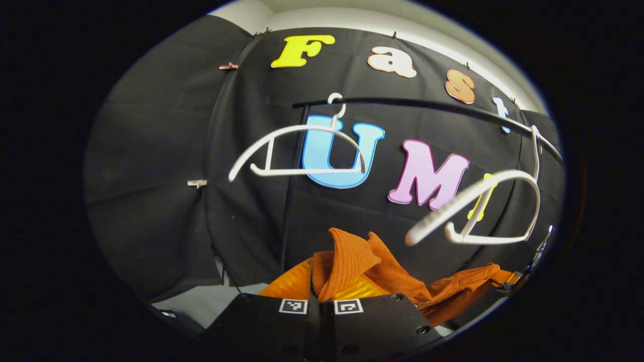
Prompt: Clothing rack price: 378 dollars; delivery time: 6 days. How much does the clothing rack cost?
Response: The clothing rack costs 378 dollars.

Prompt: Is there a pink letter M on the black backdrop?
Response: Yes, there is.

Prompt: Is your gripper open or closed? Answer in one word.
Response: Open

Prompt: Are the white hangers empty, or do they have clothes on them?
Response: The white hangers are empty.

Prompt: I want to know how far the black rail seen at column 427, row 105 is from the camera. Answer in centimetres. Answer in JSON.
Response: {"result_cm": 18.0}

